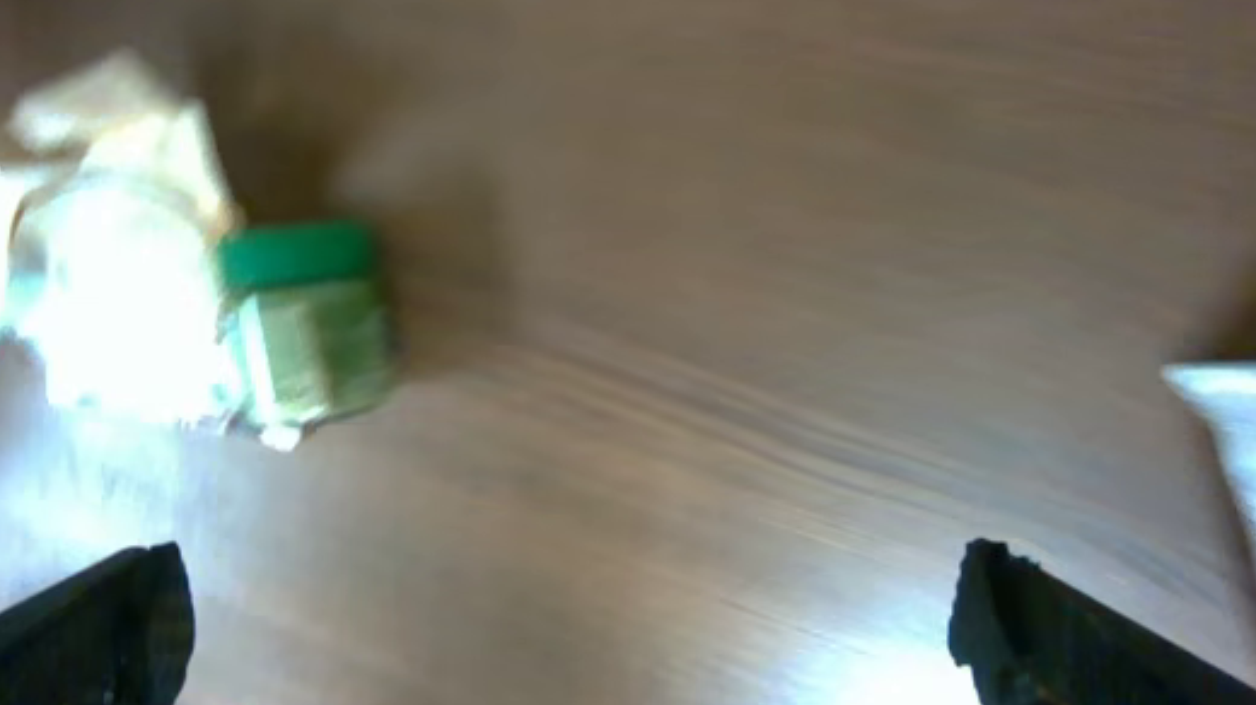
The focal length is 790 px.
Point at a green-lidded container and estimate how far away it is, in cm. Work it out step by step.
Location: (310, 324)
Opposite edges: (291, 225), (325, 420)
Size in the image = sqrt((325 - 291)^2 + (420 - 225)^2) = 198 px
Real size: about 8.7 cm
Distance from the camera = focal length * real size / size in the image = 790 * 8.7 / 198 = 34.7 cm
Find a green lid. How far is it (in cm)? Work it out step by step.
Location: (305, 254)
Opposite edges: (218, 262), (374, 248)
Size in the image = sqrt((374 - 218)^2 + (262 - 248)^2) = 157 px
Real size: about 6.9 cm
Distance from the camera = focal length * real size / size in the image = 790 * 6.9 / 157 = 34.7 cm
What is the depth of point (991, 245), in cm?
31.5
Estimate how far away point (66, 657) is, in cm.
7.5
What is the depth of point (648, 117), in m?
0.34
